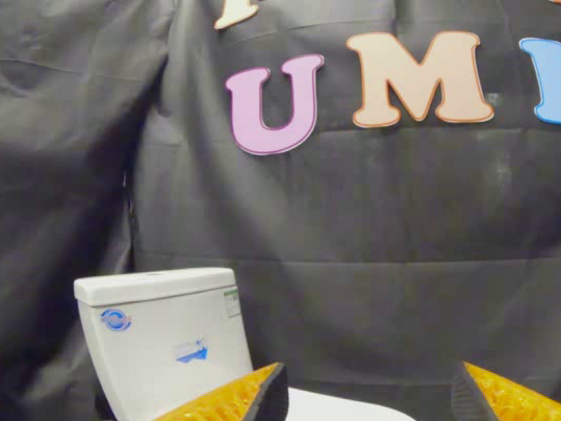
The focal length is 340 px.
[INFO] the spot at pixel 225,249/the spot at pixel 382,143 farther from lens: spot at pixel 225,249
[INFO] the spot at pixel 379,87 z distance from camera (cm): 82
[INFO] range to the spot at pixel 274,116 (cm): 97
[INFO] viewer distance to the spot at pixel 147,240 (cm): 108
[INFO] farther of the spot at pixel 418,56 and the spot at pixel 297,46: spot at pixel 297,46
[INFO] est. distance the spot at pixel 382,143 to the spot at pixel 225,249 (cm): 56
